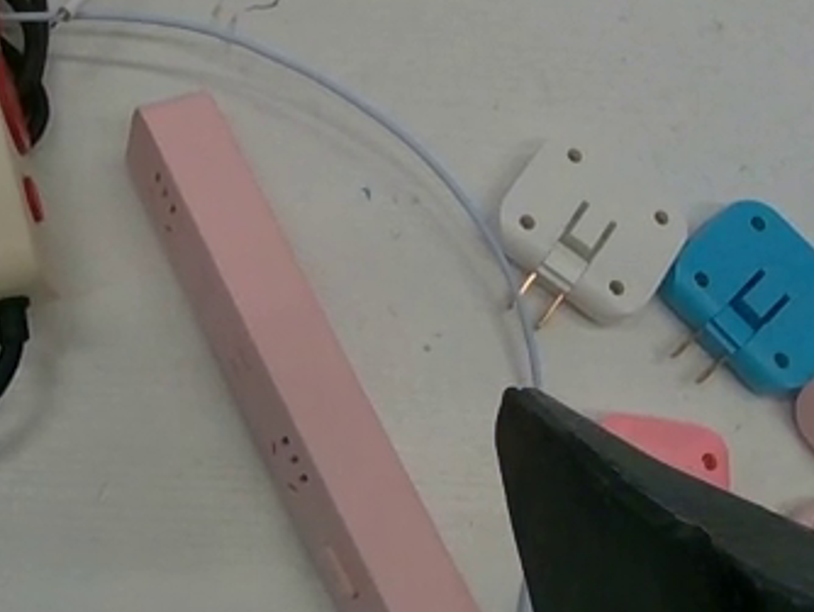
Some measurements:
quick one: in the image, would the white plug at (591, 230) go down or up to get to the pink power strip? down
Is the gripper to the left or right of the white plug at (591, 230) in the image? left
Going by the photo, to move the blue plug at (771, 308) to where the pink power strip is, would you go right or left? left
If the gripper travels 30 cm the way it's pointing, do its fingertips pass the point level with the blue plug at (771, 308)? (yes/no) yes
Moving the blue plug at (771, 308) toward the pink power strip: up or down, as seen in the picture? down
